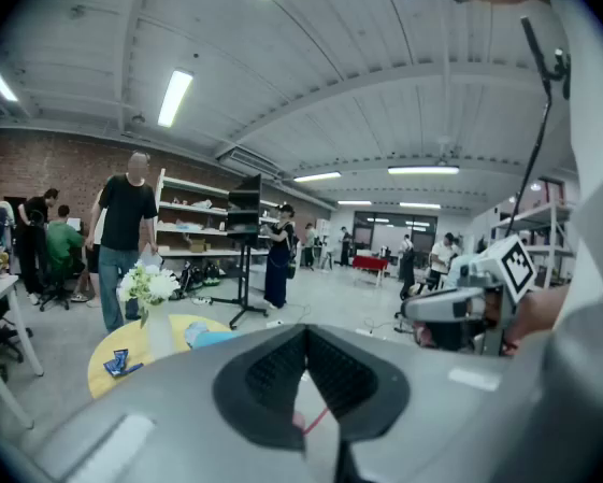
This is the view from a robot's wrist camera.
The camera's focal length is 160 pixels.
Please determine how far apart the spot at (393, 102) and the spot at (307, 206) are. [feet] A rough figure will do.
16

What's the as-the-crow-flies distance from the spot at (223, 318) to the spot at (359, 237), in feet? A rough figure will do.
18

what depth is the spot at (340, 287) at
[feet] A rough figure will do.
13

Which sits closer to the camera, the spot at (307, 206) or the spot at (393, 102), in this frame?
spot at (393, 102)

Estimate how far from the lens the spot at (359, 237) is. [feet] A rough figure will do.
20

